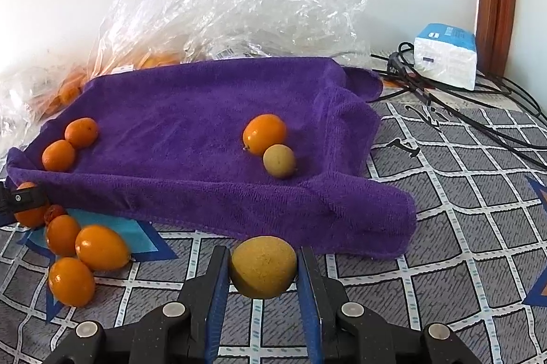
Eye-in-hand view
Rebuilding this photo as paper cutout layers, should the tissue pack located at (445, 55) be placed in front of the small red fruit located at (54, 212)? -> no
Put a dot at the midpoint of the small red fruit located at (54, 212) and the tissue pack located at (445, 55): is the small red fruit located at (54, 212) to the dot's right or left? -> left
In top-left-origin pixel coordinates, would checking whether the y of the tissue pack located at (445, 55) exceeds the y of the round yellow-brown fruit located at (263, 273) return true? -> no
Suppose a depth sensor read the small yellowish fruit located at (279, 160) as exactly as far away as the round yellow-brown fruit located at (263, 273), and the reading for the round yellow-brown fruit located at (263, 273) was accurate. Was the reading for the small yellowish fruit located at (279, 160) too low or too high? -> too low
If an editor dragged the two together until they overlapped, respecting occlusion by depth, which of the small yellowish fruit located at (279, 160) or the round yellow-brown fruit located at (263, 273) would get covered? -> the small yellowish fruit
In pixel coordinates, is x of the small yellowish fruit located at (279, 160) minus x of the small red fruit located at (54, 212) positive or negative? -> positive
